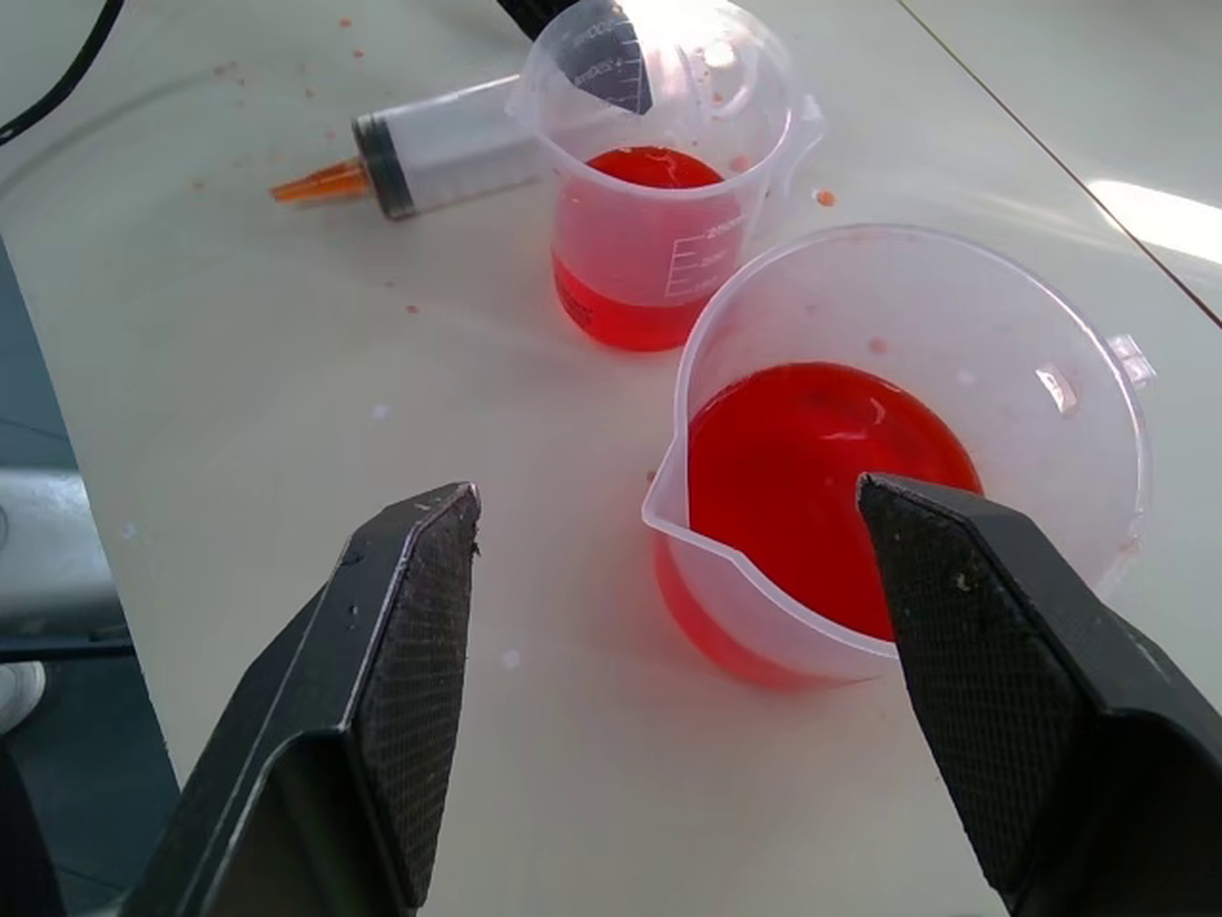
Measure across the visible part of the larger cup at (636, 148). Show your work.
Actual size ≈ 8.2 cm
Opposite edges: (526, 67), (748, 232)
Size in the image = √((748 - 526)² + (232 - 67)²) = 277 px
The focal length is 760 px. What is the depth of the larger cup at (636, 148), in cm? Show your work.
Depth = focal length × actual size / size in the image = 760 × 8.2 / 277 = 22.5 cm
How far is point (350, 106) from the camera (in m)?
0.309
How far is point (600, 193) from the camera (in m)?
0.211
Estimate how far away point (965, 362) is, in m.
0.201
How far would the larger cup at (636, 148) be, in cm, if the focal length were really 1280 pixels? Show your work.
Depth = focal length × actual size / size in the image = 1280 × 8.2 / 277 = 37.9 cm
